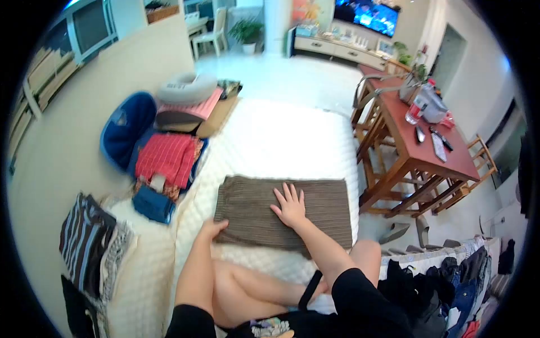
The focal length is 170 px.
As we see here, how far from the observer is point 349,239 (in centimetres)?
54.3

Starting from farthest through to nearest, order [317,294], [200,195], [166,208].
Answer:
[200,195] → [166,208] → [317,294]

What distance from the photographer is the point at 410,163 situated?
50.2 centimetres

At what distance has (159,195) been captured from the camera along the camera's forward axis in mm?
524

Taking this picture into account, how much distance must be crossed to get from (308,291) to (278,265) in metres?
0.141

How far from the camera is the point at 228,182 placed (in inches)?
23.76

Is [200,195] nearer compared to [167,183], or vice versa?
[167,183]

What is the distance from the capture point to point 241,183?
0.604 m

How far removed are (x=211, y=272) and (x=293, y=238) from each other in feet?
0.950

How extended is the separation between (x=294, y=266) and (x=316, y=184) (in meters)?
0.304

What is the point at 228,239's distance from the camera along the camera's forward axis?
0.529 meters

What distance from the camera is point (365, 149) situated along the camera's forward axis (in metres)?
0.859

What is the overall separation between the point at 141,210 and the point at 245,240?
39.0cm

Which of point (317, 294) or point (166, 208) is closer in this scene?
point (317, 294)

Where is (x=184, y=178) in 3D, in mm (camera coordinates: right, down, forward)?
(-293, 14, 550)

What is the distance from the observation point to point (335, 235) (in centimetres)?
54.8

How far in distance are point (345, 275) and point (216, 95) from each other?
0.843 meters

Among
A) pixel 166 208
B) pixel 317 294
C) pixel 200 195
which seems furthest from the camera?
pixel 200 195

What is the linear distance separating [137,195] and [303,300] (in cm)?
68.5

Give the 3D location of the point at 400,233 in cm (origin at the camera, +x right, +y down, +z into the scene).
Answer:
(87.3, 39.2, 85.1)

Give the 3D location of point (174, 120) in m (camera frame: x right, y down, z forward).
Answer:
(-0.527, -0.299, 0.824)

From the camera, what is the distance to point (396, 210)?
0.919 meters

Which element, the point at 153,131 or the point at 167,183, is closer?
the point at 167,183
